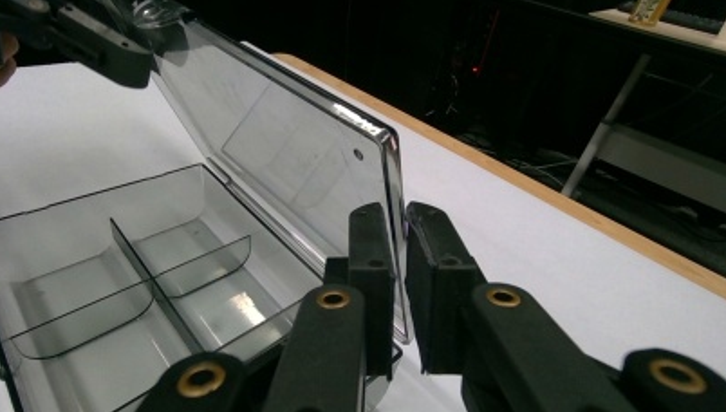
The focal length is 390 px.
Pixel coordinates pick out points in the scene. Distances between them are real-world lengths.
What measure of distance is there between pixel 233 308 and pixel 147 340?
4.6cm

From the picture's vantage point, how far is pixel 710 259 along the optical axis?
1.561m

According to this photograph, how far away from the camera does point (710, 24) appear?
107.0 centimetres

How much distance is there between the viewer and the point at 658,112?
1445 mm

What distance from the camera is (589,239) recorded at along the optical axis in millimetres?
340

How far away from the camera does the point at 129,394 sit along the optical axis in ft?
0.591

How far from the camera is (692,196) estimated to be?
1400 mm

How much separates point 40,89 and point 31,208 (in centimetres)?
20.0

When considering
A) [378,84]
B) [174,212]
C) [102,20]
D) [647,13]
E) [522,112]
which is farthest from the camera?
[378,84]

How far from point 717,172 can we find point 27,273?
5.872 ft

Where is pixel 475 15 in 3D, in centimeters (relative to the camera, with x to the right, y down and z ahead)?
(51.0, -85.9, 176.6)

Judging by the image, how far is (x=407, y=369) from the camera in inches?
8.48

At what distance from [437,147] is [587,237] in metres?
0.174

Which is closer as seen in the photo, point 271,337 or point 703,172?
point 271,337

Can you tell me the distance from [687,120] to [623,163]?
0.784 ft

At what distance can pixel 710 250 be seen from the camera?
63.25 inches

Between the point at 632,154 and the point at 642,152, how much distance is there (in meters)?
0.030

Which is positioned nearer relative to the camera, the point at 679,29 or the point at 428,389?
the point at 428,389

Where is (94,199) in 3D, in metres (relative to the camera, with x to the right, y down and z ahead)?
(-0.152, -0.004, 0.220)

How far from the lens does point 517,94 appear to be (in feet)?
5.529

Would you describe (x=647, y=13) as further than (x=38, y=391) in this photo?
Yes

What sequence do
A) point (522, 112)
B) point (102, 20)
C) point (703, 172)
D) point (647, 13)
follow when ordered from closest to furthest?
point (102, 20) → point (647, 13) → point (703, 172) → point (522, 112)

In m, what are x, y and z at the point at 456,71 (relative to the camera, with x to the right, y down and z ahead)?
(0.438, -0.633, 1.845)
